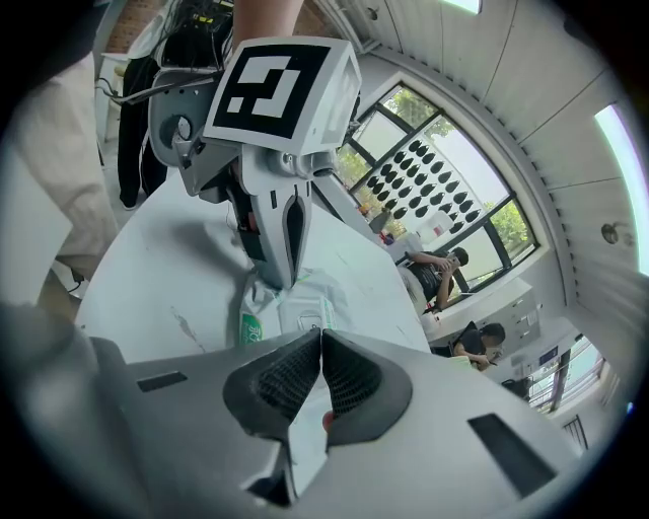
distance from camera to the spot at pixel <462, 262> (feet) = 4.2
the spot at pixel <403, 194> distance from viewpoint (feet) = 7.3
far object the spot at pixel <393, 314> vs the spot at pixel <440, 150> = spot at pixel <440, 150>
